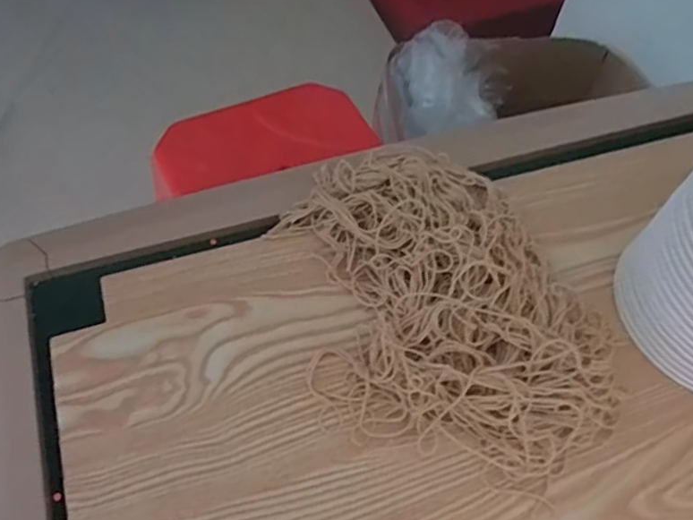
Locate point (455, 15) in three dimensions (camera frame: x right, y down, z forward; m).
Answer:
(0.311, -0.699, 1.706)

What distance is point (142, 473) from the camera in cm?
40.1

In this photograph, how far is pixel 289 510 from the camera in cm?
39.6

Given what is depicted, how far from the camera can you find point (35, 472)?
0.40 meters

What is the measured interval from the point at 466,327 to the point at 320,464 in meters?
0.14

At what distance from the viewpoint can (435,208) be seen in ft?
1.53

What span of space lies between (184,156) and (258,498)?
1.712ft

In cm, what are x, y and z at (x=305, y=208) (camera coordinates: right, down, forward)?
(-3.4, -4.3, 49.9)

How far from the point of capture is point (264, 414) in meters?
0.42

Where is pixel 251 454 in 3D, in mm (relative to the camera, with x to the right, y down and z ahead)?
(-66, 134, 412)

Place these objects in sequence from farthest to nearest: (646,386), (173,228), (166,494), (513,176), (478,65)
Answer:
(478,65)
(513,176)
(173,228)
(646,386)
(166,494)

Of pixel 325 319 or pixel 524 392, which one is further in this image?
pixel 325 319

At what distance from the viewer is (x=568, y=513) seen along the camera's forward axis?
405mm

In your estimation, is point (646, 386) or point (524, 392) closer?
point (524, 392)

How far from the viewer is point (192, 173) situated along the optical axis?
815 mm

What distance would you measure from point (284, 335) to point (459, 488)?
0.17 metres

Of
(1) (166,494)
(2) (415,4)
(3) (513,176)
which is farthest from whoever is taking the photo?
(2) (415,4)

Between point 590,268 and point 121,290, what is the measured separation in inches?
15.22

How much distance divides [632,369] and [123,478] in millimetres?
381

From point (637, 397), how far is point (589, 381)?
0.06m

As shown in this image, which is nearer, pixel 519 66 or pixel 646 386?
pixel 646 386

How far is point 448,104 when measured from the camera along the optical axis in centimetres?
88.4

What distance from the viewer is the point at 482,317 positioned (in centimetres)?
43.4
